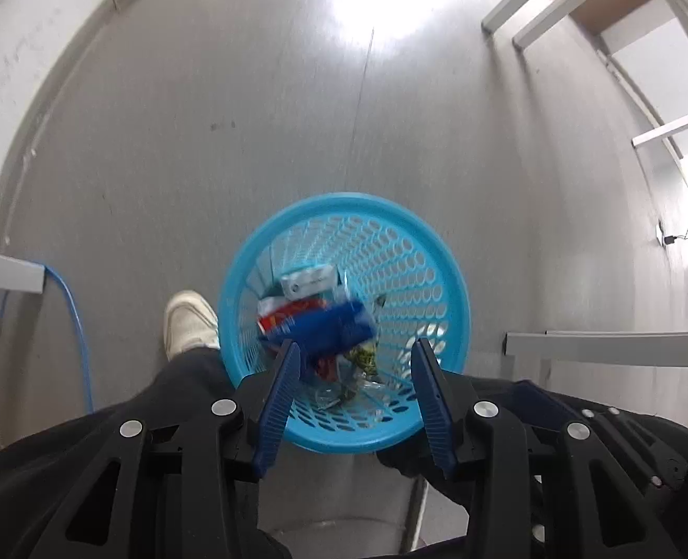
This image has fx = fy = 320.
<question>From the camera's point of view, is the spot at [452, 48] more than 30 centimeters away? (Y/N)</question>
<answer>Y</answer>
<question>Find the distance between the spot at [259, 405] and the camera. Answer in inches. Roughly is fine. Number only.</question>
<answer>3</answer>
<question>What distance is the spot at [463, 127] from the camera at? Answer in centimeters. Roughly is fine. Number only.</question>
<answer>68</answer>
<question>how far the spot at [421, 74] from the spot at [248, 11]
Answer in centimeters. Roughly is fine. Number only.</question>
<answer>46</answer>
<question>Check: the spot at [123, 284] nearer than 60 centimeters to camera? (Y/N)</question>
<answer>Y</answer>
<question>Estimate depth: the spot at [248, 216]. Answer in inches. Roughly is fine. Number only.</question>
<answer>21</answer>
